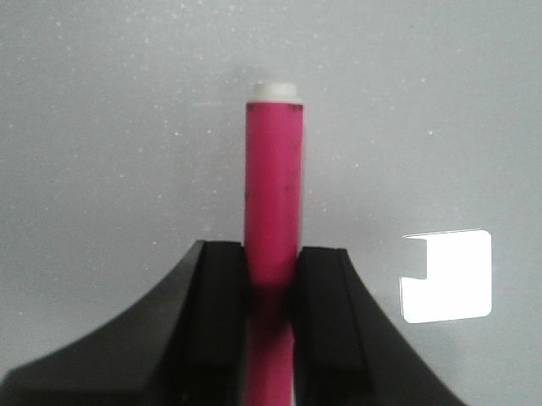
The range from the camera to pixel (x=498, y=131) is 14.8 centimetres.
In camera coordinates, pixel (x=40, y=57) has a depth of 13.9 centimetres.
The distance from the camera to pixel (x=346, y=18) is 14.1 centimetres.
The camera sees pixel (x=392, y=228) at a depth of 15.2 centimetres.
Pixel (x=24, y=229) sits 14.8 centimetres from the camera.
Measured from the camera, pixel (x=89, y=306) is 15.3 centimetres away.
